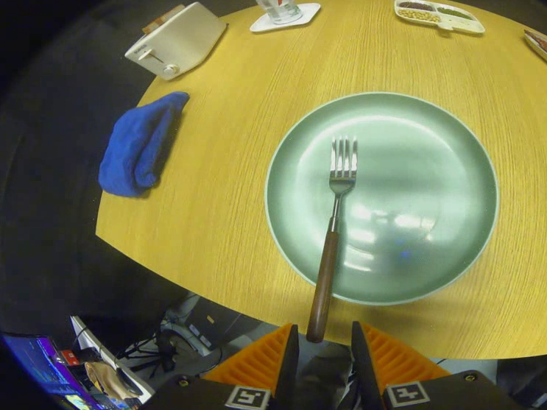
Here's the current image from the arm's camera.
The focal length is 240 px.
The vector from the pale green plate located at [430, 177] to pixel [359, 87] has a length of 15.0cm.
A straight line from the round wooden table located at [224, 200] to pixel [450, 84] would be 31.4cm long.
Pixel [291, 114] and pixel [128, 221] are 34.2cm apart.
In terms of distance to the camera, between the blue cloth located at [140, 145] and the pale green plate located at [430, 177] the larger belongs to the blue cloth.
In the comparison between the fork located at [332, 233] and the round wooden table located at [224, 200], the closer to the camera is the fork.
The distance between the lens and pixel [450, 84] is 18.9cm.
From where the picture was taken, pixel [462, 96] is about 18.1cm away.
Pixel [448, 342] lies at roughly 14.2cm from the camera.
